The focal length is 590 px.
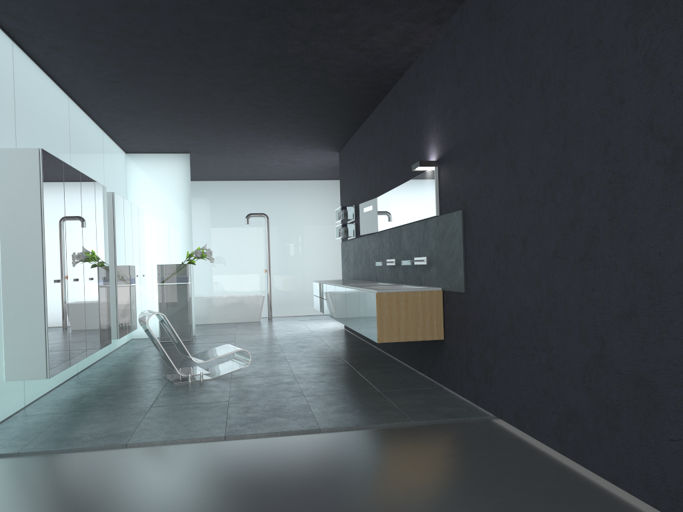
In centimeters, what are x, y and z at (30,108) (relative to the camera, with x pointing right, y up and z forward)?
(-344, 178, 654)

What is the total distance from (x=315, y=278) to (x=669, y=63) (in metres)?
13.8

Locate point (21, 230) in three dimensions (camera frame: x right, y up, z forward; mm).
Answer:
(-3046, 367, 5632)

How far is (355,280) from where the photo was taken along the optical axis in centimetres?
1082

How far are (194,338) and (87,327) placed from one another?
4.77 m

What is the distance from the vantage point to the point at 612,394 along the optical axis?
3483 mm

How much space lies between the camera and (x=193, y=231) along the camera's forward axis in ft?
52.3

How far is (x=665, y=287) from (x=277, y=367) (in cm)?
575

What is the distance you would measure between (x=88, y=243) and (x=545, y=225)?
5505mm

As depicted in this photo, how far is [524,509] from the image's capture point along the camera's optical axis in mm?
3253

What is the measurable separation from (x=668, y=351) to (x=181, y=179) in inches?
419

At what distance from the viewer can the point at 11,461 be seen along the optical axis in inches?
173

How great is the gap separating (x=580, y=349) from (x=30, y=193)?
5.02 meters

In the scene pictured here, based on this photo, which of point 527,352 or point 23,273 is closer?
point 527,352

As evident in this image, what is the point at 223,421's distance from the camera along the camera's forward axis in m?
5.29

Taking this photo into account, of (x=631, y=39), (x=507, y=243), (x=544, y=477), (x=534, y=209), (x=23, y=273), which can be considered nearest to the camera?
(x=631, y=39)

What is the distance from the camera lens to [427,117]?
670cm

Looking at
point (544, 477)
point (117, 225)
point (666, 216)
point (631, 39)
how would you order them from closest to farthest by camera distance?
1. point (666, 216)
2. point (631, 39)
3. point (544, 477)
4. point (117, 225)

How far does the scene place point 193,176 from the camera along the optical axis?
50.0 ft

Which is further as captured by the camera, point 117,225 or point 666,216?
point 117,225

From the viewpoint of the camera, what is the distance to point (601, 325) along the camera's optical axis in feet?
11.7

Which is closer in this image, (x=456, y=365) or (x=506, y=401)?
(x=506, y=401)

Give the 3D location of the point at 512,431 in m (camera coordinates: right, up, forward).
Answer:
(1.38, -1.31, 4.76)
